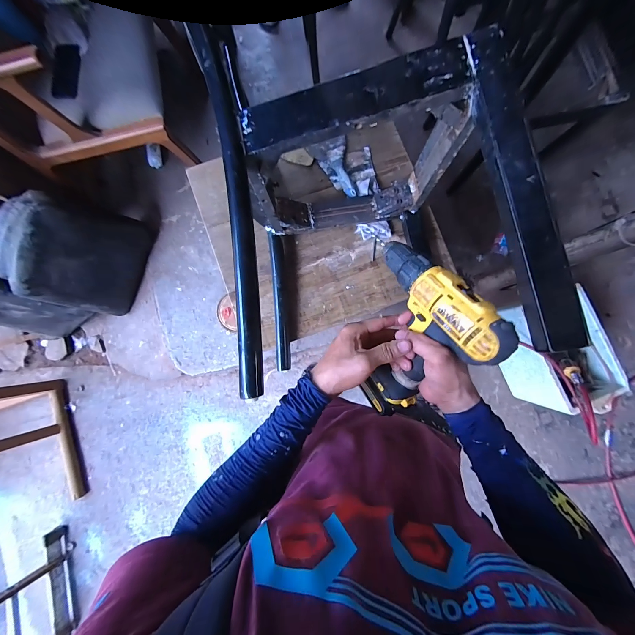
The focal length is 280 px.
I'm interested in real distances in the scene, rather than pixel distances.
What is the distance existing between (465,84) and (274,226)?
0.431m

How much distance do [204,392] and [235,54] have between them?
1.628m

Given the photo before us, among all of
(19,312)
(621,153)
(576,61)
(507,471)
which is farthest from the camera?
(621,153)

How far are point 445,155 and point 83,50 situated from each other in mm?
1172

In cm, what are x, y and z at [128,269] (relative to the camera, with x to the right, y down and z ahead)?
(-81.9, -20.8, 120.1)

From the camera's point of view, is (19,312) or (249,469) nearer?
(249,469)

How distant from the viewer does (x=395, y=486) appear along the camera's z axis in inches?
11.10

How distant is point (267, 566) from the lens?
0.600 feet

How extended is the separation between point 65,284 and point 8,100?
55.3cm

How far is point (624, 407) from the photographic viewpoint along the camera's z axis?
1.183 meters

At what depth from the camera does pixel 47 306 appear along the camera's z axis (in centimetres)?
108.9

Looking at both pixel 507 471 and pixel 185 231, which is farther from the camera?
pixel 185 231

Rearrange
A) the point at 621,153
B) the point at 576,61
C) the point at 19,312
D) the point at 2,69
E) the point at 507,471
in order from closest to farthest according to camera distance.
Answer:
the point at 507,471
the point at 2,69
the point at 576,61
the point at 19,312
the point at 621,153

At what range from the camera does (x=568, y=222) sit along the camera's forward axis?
132.2 cm

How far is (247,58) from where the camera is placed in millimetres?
1353

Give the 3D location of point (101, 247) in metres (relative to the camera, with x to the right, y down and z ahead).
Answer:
(-0.844, -0.272, 1.084)

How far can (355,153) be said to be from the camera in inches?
30.77

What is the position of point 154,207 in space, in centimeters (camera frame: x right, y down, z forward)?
(-74.5, -50.2, 126.3)

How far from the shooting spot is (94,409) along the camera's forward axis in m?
1.361

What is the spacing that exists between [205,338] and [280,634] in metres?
1.193

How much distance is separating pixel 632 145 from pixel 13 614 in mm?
3551

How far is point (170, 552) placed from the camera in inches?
9.74

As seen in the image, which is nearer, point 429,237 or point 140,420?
point 429,237
